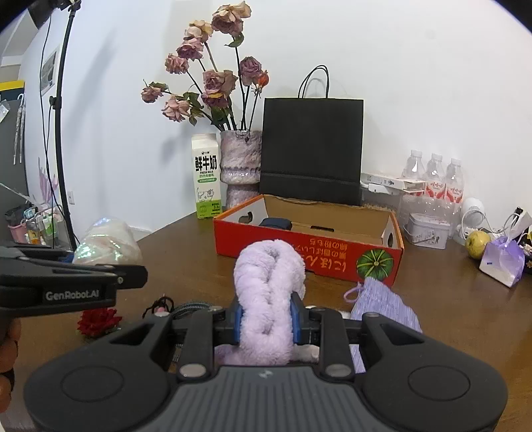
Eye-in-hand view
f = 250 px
Q: To hold on to the lilac pouch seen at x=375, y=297 with a single half-width crop, which side should I cut away, left or right?
A: left
Q: If a grasp were aimed at the exact centre of this view, on which side of the gripper would the lilac pouch be, right or left?
A: right
